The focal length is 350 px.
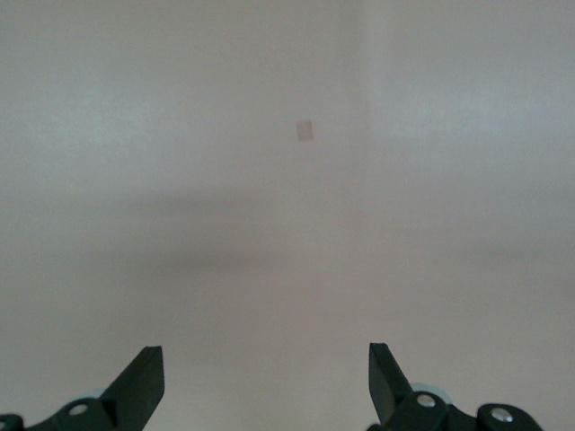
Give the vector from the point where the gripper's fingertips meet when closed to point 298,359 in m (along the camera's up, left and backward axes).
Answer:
(-0.188, -0.025, -0.456)

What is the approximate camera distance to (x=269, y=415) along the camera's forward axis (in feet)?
2.125

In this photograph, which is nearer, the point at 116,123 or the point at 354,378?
the point at 116,123

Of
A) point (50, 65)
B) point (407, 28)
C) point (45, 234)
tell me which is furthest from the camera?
point (45, 234)

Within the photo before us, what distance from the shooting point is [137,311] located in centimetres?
62.3

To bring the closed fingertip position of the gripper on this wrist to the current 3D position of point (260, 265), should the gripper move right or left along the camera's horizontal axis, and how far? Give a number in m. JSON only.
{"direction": "left", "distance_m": 0.041}

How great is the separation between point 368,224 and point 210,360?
0.375 m

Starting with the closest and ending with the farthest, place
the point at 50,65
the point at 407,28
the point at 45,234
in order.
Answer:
the point at 407,28 < the point at 50,65 < the point at 45,234

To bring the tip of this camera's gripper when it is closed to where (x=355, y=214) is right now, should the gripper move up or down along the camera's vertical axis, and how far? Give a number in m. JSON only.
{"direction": "up", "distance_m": 0.071}

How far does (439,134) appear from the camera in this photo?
1.733 feet

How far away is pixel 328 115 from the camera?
1.752 ft

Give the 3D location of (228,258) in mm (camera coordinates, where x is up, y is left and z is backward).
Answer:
(-66, 105, -592)

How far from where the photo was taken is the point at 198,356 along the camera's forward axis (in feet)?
2.076

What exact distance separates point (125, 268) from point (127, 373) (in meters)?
0.538

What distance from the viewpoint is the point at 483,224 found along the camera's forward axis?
55.1cm

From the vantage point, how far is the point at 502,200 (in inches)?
21.31

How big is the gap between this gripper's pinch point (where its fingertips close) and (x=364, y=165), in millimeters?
427

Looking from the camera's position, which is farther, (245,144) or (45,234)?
(45,234)

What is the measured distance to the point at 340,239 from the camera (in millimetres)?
572

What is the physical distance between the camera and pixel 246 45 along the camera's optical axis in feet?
1.712

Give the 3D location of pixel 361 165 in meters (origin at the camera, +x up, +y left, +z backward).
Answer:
(0.084, -0.112, -0.546)

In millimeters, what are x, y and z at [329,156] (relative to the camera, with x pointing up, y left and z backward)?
(98, -61, -546)

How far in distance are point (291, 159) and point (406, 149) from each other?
179 millimetres

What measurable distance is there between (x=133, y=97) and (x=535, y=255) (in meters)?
0.690

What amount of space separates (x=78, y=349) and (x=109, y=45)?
540mm

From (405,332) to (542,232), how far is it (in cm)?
27.1

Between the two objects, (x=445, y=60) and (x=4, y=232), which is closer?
(x=445, y=60)
